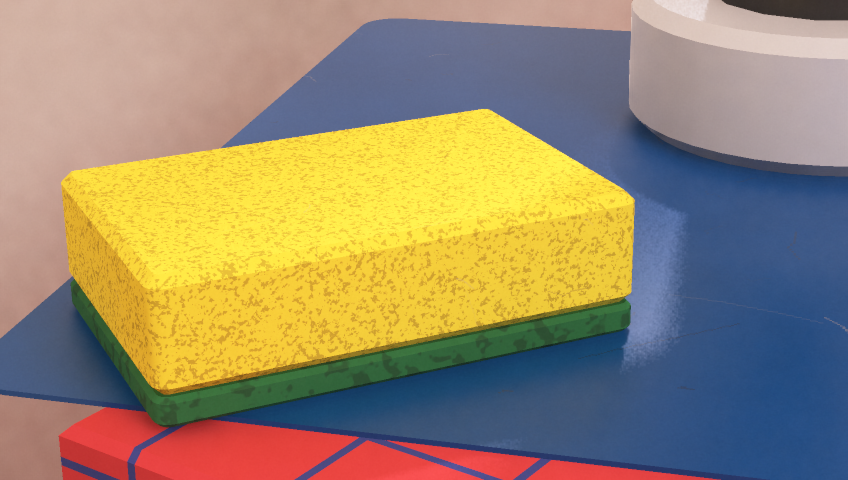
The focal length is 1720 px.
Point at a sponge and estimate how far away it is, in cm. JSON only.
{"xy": [342, 260], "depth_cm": 30.9}
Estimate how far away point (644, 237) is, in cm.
38.9
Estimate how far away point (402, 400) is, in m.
0.316
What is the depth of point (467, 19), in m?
0.815
